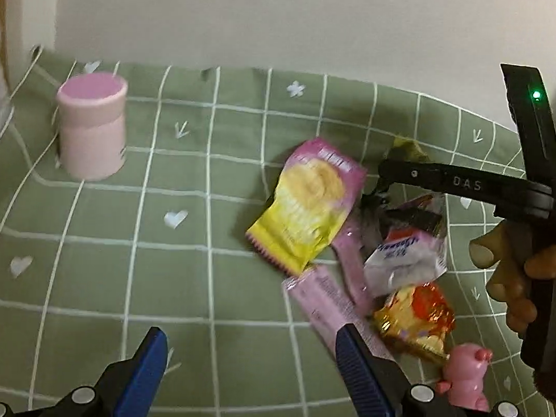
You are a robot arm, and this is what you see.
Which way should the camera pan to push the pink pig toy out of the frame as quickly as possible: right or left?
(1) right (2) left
(2)
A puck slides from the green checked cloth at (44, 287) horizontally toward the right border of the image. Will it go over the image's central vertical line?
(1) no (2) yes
(2)
